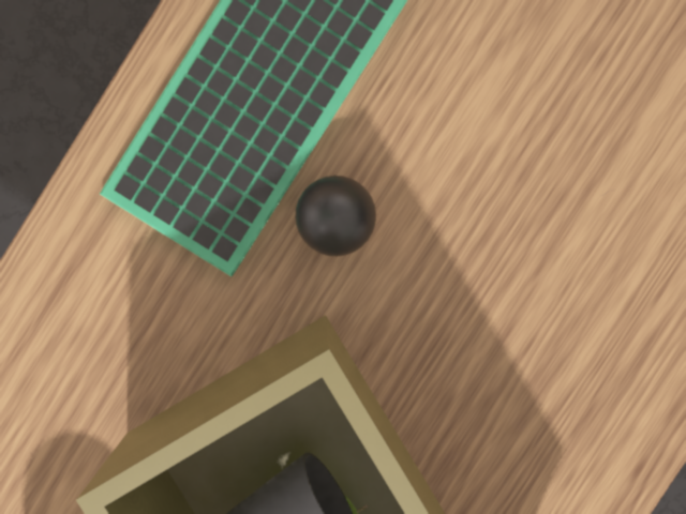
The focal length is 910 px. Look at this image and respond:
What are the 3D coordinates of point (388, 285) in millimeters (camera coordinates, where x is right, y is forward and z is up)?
(39, 785, -24)

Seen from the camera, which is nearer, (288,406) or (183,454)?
(183,454)

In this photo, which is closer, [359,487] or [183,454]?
[183,454]

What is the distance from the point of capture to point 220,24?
0.75 m

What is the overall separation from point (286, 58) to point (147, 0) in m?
0.76

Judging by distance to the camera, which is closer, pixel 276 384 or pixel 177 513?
pixel 276 384

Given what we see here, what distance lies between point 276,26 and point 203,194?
151 millimetres

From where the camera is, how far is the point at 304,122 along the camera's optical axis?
758 mm

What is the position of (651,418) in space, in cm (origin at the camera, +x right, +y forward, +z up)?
(27.1, 80.1, -14.2)

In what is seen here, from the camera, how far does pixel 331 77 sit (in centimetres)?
75.3

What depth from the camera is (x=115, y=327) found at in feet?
2.56

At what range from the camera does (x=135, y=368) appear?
78.3 centimetres

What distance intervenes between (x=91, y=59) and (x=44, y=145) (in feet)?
0.51

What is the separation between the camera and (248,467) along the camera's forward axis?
0.79 m

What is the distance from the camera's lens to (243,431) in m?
0.79

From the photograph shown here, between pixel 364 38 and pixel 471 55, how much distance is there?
93 mm

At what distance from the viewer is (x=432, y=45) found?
77.1 cm
